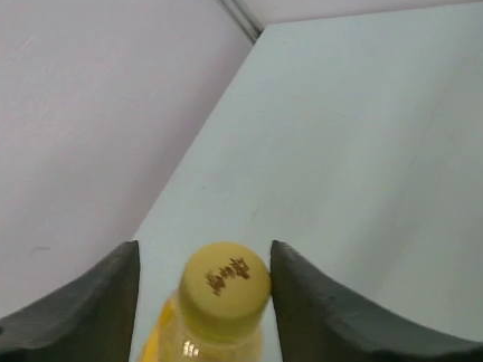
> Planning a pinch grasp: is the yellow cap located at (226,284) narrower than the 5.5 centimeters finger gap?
yes
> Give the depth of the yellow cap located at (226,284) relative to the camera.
14.0 centimeters
